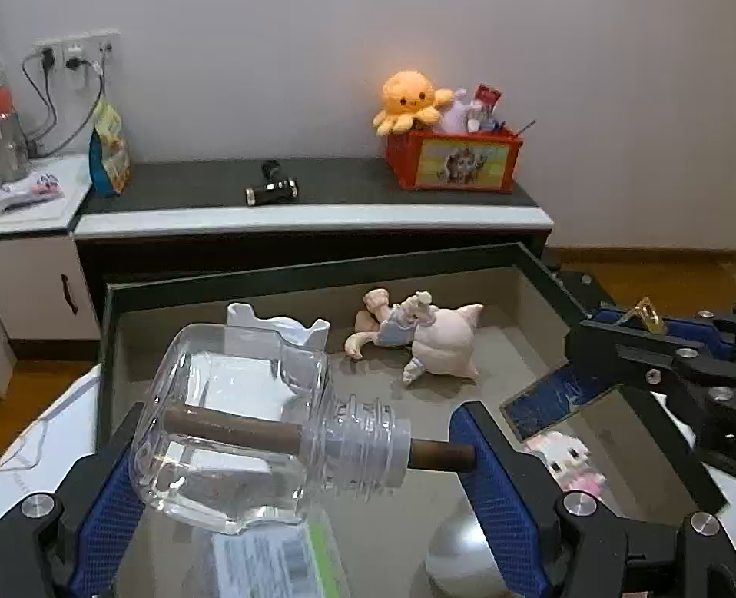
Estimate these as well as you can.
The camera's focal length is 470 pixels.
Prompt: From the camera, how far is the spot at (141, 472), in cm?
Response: ~8.1 cm

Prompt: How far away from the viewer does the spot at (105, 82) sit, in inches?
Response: ~39.7 in

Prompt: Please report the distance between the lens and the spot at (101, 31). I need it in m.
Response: ~0.925 m

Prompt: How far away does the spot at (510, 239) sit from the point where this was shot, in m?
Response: ~1.178 m

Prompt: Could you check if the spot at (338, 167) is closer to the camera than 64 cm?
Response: no

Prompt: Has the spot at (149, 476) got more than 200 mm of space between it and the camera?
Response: no

